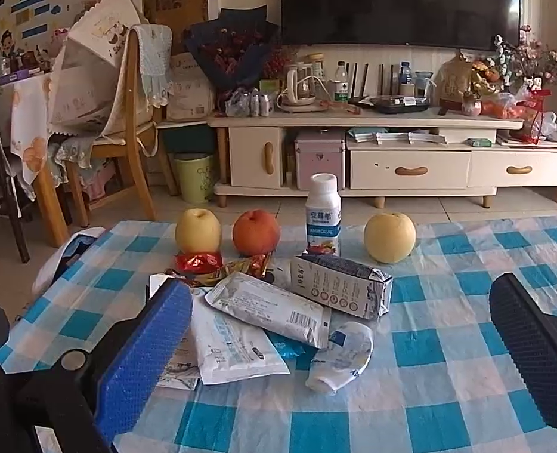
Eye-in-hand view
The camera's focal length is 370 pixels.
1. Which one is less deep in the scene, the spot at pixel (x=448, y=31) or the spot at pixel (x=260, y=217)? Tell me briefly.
Closer: the spot at pixel (x=260, y=217)
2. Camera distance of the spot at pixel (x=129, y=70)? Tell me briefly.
Around 135 cm.
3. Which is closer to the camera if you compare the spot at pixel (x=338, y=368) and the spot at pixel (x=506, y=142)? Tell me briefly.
Pretty sure it's the spot at pixel (x=338, y=368).
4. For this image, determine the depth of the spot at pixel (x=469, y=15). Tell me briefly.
Roughly 139 cm.
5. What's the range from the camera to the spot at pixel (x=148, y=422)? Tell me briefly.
The camera is 33 cm from the spot at pixel (x=148, y=422).
